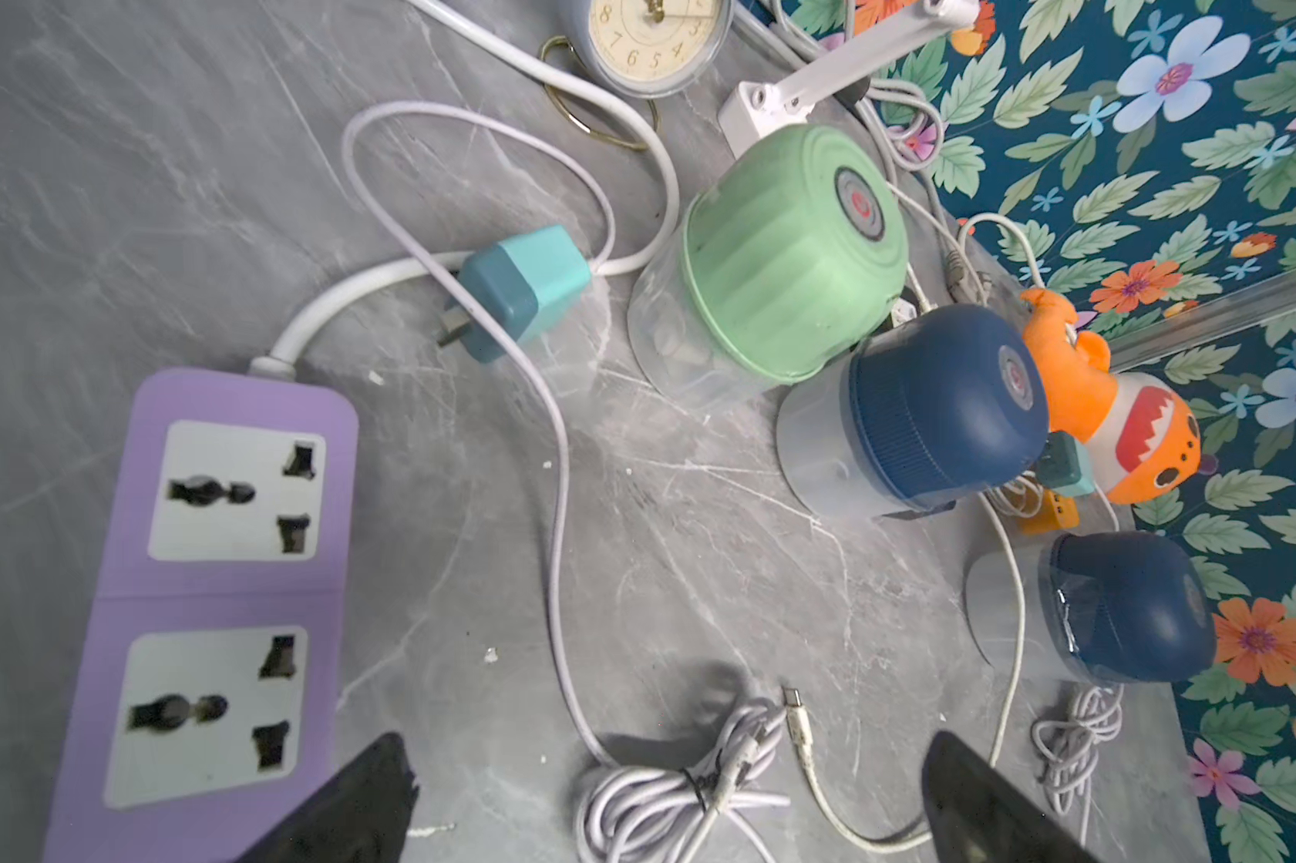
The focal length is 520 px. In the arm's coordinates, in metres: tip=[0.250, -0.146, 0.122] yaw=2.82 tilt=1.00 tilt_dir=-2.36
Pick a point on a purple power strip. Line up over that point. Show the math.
Purple power strip: at (153, 845)
Going straight down, the gripper lands at: (493, 724)
Gap right in the picture ≈ -0.078 m
Gap up in the picture ≈ -0.019 m
Picture right, in the arm's axes = (cos(yaw), sin(yaw)) = (cos(2.82), sin(2.82)) = (-0.949, 0.316)
Picture up, in the arm's axes = (-sin(yaw), cos(yaw)) = (-0.316, -0.949)
Move = gap right * picture right + gap up * picture up = -0.078 * (-0.949, 0.316) + (-0.019) * (-0.316, -0.949) = (0.080, -0.007) m
New position = tip + move = (0.250, -0.146) + (0.080, -0.007) = (0.330, -0.153) m
Length of the move = sqrt(0.080^2 + (-0.007)^2) = 0.080 m
Lined up before the move (within 0.02 m)? 0.080 >= 0.02, so no
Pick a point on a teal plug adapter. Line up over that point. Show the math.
Teal plug adapter: at (528, 277)
Going straight down, the gripper lands at: (493, 724)
Gap right in the picture ≈ -0.018 m (measured in the arm's xy plane; from this camera angle, the point appears right of the landing spot)
Gap up in the picture ≈ 0.140 m
Picture right, in the arm's axes = (cos(yaw), sin(yaw)) = (cos(2.82), sin(2.82)) = (-0.949, 0.316)
Picture up, in the arm's axes = (-sin(yaw), cos(yaw)) = (-0.316, -0.949)
Move = gap right * picture right + gap up * picture up = -0.018 * (-0.949, 0.316) + 0.140 * (-0.316, -0.949) = (-0.027, -0.139) m
New position = tip + move = (0.250, -0.146) + (-0.027, -0.139) = (0.223, -0.285) m
Length of the move = sqrt((-0.027)^2 + (-0.139)^2) = 0.142 m
Lined up before the move (within 0.02 m)? 0.142 >= 0.02, so no
